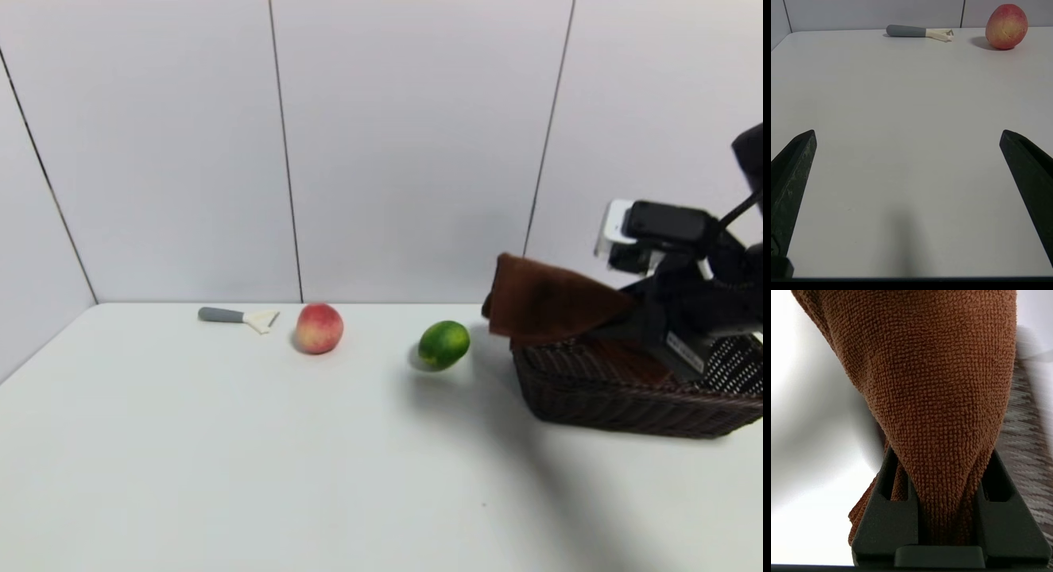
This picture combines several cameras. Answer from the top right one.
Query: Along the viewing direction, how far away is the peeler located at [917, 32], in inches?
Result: I'd estimate 22.0 in.
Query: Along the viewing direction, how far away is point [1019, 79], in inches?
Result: I'd estimate 16.7 in.
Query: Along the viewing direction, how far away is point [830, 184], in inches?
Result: I'd estimate 9.9 in.
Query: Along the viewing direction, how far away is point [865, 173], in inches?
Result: I'd estimate 10.4 in.
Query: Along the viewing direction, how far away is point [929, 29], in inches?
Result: I'd estimate 22.2 in.
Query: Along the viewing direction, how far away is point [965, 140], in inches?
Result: I'd estimate 12.2 in.
